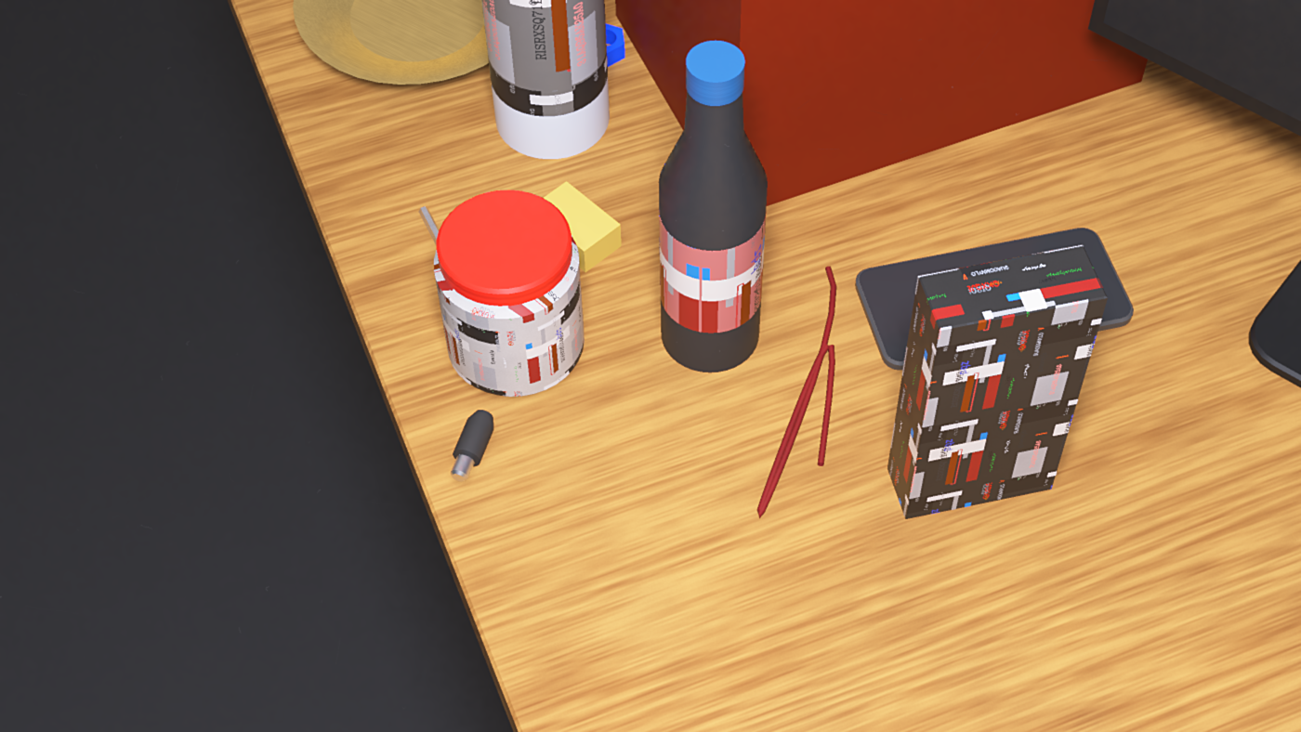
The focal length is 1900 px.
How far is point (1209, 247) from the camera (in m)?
1.194
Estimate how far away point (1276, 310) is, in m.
1.152
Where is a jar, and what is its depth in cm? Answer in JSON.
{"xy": [509, 293], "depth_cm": 105.3}
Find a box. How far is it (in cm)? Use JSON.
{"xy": [992, 379], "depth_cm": 98.2}
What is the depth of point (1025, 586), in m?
1.054
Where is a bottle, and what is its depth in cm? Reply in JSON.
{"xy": [712, 221], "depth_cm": 103.0}
